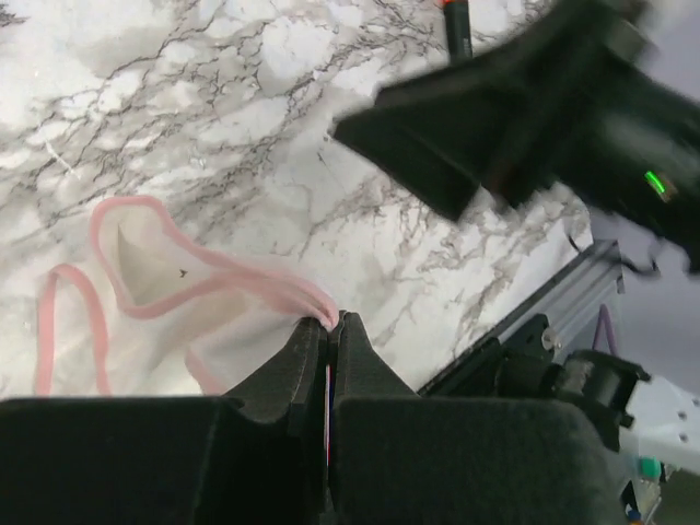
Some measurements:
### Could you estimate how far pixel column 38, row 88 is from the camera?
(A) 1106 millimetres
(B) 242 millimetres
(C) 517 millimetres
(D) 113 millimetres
B

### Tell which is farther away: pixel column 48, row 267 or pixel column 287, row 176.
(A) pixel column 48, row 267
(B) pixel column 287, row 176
B

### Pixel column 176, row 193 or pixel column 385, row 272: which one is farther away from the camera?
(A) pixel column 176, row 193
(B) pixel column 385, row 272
B

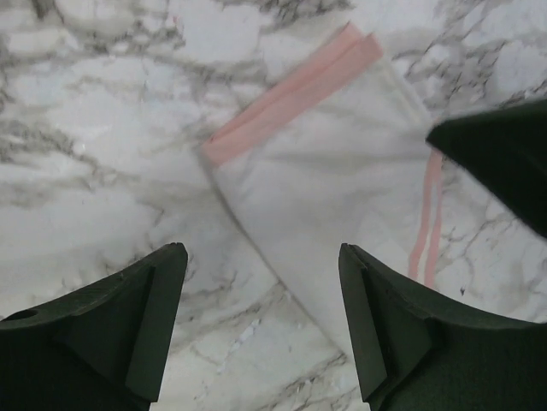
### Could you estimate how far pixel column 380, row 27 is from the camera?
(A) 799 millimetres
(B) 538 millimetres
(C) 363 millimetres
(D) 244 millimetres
D

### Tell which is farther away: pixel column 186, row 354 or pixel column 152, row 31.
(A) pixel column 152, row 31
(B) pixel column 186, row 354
B

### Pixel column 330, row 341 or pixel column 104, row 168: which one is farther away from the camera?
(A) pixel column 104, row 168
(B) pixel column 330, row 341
B

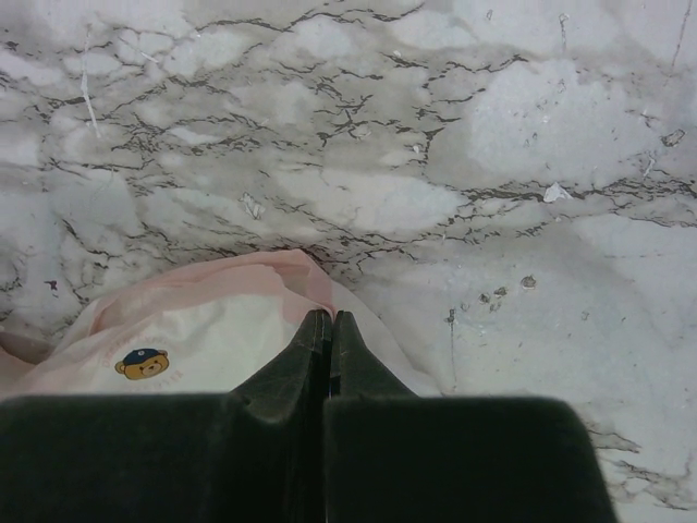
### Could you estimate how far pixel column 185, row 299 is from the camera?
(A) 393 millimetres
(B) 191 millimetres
B

